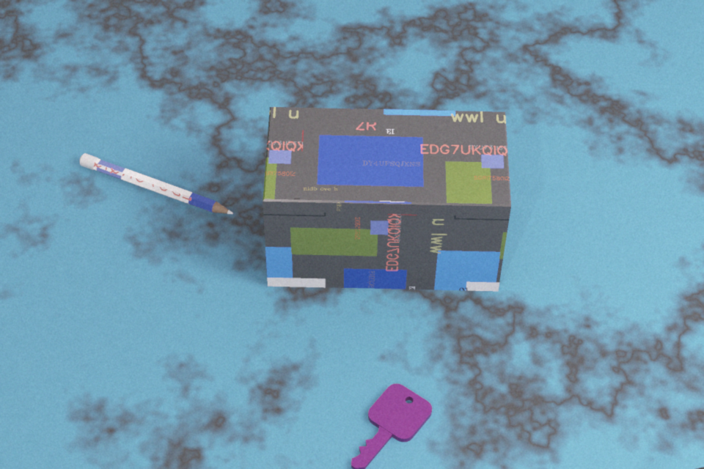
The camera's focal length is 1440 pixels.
Q1. Has the key at pixel <393, 421> got more than 150 cm of space between it and the camera? Write 1 for yes and 0 for no.
A1. 0

Q2. Camera-to-pencil at pixel <152, 184> range?
A2. 78.2 cm

Q3. From this vantage point, how far off is the box at pixel <386, 198>?
A3. 69.4 cm

Q4. Depth to the spot at <441, 142>, please.
A4. 71.7 cm

